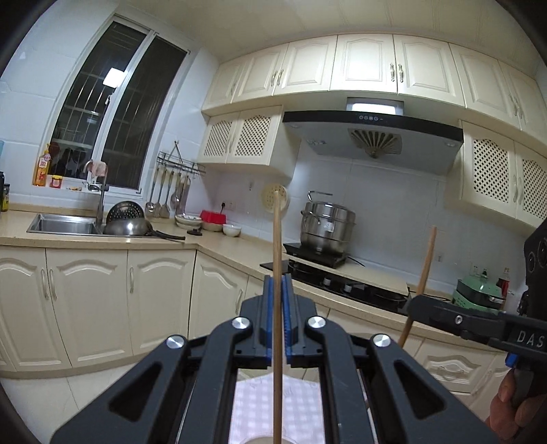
1. Judging from the image, how far is pixel (297, 386) from pixel (354, 164)?
A) 0.60 m
B) 1.29 m
B)
2. Camera distance of pixel (293, 76)?
A) 1.97 m
B) 1.05 m
B)
3. checking depth order, pixel (125, 341) or pixel (354, 164) nearer the camera?
A) pixel (354, 164)
B) pixel (125, 341)
B)
4. In terms of depth, which comes first from the camera: pixel (297, 386) or pixel (413, 219)?
A) pixel (297, 386)
B) pixel (413, 219)
A)
5. Where along the depth axis is pixel (156, 82), counting from the camera?
A) 0.11 m
B) 0.25 m
C) 0.53 m
D) 1.16 m
D)
